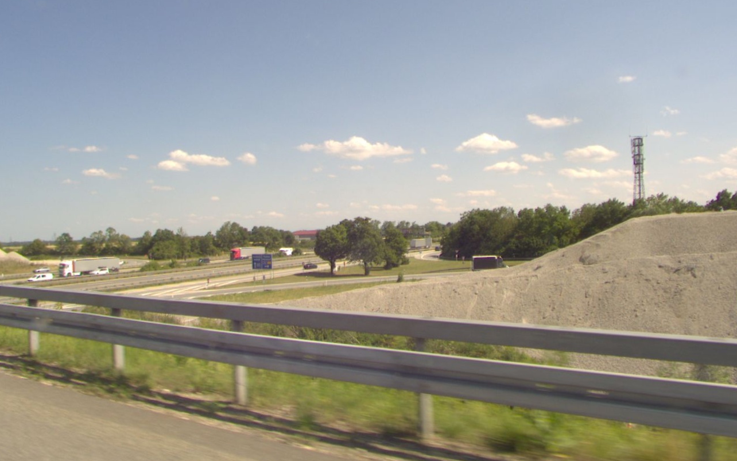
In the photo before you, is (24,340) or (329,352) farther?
(329,352)

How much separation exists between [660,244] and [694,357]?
591 inches

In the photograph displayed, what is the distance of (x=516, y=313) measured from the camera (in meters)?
36.2

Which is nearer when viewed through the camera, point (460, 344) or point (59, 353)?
point (59, 353)

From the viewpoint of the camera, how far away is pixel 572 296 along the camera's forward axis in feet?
116

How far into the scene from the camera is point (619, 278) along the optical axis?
115 ft

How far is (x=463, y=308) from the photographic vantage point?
38.5 metres

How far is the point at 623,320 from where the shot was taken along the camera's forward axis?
3190 centimetres

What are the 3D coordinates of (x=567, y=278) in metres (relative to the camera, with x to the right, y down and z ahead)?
(12.55, 2.95, 36.91)

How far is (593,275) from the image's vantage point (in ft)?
119

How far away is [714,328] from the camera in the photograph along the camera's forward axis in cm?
2934

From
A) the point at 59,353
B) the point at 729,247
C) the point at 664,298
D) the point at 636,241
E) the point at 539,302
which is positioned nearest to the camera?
the point at 59,353

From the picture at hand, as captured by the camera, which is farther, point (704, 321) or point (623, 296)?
point (623, 296)

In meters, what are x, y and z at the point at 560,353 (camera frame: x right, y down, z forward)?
(10.30, 6.43, 31.38)

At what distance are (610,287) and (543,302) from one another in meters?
3.82

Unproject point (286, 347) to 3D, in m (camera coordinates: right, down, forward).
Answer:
(-5.30, 7.21, 35.85)

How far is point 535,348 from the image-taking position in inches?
1266

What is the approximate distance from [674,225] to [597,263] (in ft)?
20.0

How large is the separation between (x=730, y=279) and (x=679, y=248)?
9345mm

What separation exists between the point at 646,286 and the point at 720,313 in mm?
4035

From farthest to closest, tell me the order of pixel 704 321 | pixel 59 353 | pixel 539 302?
1. pixel 539 302
2. pixel 704 321
3. pixel 59 353

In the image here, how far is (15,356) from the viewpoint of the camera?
7.78m

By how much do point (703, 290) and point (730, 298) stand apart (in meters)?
1.24
